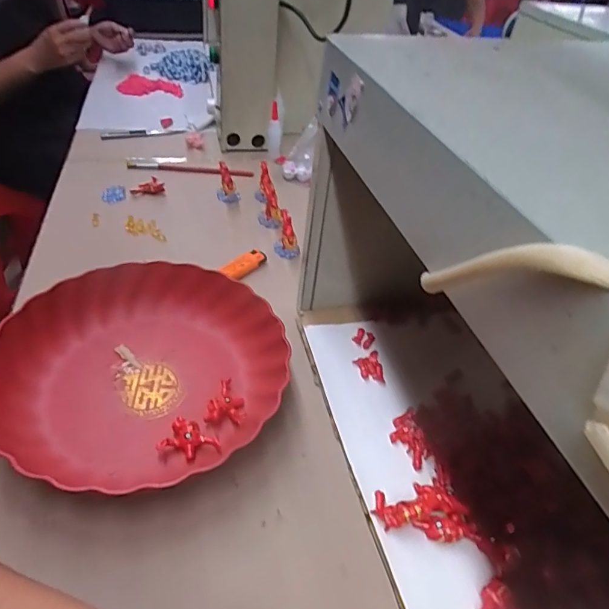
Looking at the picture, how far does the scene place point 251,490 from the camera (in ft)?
1.201

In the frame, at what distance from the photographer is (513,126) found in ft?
1.459

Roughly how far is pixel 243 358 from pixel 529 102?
35.8 cm

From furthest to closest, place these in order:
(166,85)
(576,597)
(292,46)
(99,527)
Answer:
(166,85) > (292,46) > (99,527) > (576,597)

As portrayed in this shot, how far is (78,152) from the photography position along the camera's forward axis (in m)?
0.887

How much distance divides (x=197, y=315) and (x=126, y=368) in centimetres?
8.8

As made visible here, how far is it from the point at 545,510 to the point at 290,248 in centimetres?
38.2

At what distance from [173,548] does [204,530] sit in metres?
0.025

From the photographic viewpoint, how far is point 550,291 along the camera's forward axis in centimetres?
16.2

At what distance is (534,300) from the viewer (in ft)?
0.556

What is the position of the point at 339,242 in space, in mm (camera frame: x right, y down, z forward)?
(35, -62, 470)

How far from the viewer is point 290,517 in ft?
1.171

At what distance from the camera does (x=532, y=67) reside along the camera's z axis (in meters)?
0.397

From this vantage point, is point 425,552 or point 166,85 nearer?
point 425,552

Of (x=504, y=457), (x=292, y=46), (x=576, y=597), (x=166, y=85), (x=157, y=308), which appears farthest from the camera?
(x=166, y=85)

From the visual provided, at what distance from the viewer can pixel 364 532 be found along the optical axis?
350 mm

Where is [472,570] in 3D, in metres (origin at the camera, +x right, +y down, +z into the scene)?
(0.115, 0.182, 0.328)

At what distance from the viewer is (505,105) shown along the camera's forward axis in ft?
1.377

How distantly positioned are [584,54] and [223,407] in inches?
17.22

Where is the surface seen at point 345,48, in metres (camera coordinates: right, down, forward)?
(0.031, -0.195, 0.356)

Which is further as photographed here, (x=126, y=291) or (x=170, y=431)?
(x=126, y=291)

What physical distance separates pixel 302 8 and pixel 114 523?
2.365 ft
